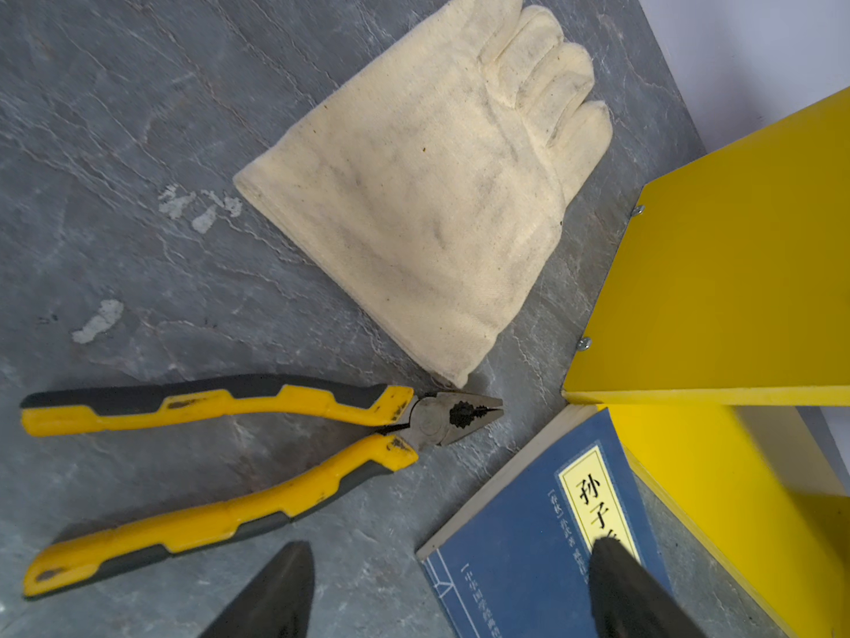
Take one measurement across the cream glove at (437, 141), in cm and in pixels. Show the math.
Actual size ~ 13.6 cm
Endpoints: (362, 70), (552, 252)
Size in the image = sqrt((552 - 362)**2 + (252 - 70)**2) = 263 px
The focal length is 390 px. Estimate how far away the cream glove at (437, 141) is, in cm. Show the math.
Depth = focal length * actual size / size in the image = 390 * 13.6 / 263 = 20.2 cm
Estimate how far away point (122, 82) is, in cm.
14.2
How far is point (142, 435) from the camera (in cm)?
13.4
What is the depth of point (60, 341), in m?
0.126
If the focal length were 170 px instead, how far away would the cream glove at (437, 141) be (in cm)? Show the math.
Depth = focal length * actual size / size in the image = 170 * 13.6 / 263 = 8.8 cm
